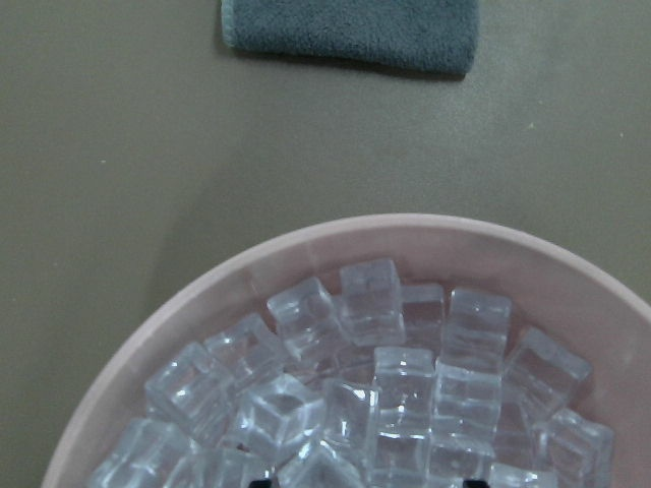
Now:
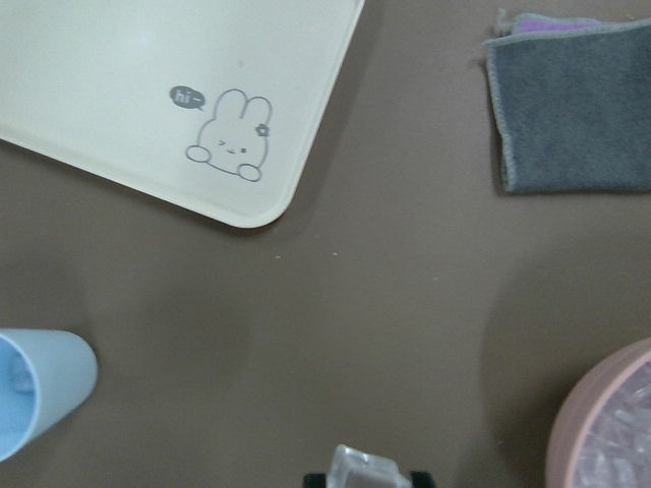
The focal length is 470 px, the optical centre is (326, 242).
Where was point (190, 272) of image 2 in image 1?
out of view
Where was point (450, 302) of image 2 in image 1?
[119, 195]
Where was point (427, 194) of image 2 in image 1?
[115, 36]
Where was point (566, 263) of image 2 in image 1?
[297, 162]
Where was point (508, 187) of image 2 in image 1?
[223, 36]
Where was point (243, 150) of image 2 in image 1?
out of view
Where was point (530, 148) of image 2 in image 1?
out of view
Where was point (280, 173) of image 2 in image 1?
out of view
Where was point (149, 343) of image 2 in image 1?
out of view
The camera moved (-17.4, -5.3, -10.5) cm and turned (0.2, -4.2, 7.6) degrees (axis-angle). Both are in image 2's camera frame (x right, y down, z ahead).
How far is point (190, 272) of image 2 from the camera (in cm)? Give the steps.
Match in image 1: out of view, so can't triangulate
Depth by eye ≈ 34.7 cm
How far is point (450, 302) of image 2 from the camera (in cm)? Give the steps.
Match in image 1: (119, 195)
Lens distortion: small
With the camera's turn undone = (119, 195) rotated by (-0.2, 4.2, -7.6) degrees = (155, 223)
Parallax in x = 155 - 450 = -295 px
Pixels from centre = 155 - 326 = -171 px
Depth = (focal length × move right - pixels from centre × move ahead) / parallax = (470 × (-17.4) - (-171) × (-10.5)) / (-295) = (-8178 - 1795.5) / (-295) = -9973.5 / (-295) = 33.8 cm
